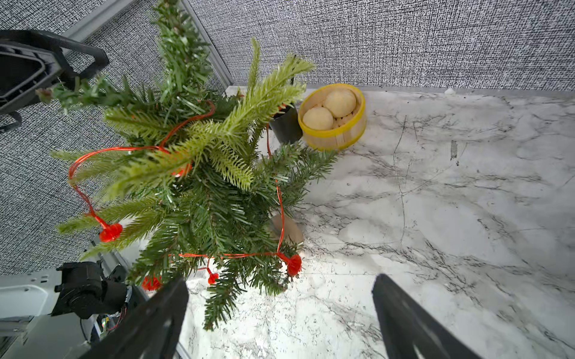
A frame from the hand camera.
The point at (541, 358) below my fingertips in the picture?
yes
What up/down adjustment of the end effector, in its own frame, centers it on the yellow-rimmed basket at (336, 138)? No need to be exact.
down by 0.05 meters
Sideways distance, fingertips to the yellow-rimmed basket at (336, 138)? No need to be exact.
right by 0.13 meters
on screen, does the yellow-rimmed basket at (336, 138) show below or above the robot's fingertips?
above
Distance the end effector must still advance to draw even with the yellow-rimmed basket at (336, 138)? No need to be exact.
0.40 meters
